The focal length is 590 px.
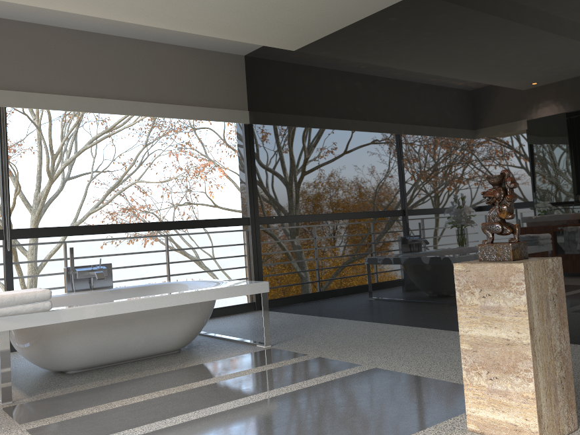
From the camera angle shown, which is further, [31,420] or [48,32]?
[48,32]

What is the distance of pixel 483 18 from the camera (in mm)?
4311

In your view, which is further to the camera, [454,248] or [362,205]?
[362,205]

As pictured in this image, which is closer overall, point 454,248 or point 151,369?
point 151,369

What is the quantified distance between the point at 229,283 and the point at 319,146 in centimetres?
186

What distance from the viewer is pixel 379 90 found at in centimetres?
518

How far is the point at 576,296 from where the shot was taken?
12.7ft

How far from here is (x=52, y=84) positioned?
5567 mm

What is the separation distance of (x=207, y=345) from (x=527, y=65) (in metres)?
3.27

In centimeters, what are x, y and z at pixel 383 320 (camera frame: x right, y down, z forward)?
(84, 93, 528)

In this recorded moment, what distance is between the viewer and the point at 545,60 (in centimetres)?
394

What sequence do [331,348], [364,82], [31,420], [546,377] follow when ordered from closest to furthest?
[546,377], [31,420], [331,348], [364,82]

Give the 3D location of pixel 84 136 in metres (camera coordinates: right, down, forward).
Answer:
(-2.60, -1.03, 7.48)

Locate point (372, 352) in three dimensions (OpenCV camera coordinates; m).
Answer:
(0.58, 0.94, 4.13)

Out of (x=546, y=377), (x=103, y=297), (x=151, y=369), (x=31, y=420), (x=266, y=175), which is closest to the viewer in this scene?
(x=546, y=377)

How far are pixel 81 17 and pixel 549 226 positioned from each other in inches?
174

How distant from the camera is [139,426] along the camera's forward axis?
9.40 ft

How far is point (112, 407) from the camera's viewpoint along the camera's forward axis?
10.6ft

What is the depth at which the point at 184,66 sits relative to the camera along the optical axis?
6.41 m

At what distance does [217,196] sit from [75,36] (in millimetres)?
3455

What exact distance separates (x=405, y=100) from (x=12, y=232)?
367 centimetres

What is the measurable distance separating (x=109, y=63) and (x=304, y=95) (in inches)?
78.6

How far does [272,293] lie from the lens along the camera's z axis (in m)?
6.64
